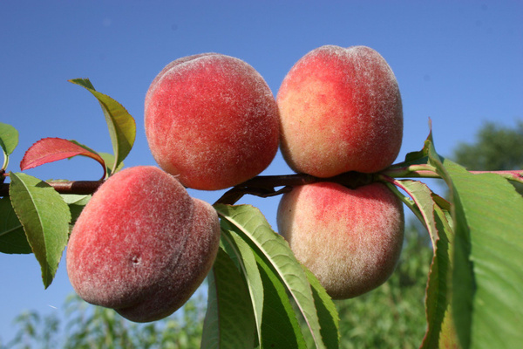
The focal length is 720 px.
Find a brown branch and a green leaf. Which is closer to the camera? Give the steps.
Brown branch: pixel (288, 184), depth ≈ 38.6 cm
Green leaf: pixel (246, 270), depth ≈ 34.1 cm
Compare the depths: 34.1 < 38.6
Answer: green leaf
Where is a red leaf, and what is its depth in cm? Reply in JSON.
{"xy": [55, 153], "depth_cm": 36.5}
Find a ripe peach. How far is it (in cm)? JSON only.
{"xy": [141, 244], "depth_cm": 30.4}
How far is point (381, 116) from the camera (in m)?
0.369
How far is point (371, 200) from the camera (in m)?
0.374
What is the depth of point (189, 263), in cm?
31.3
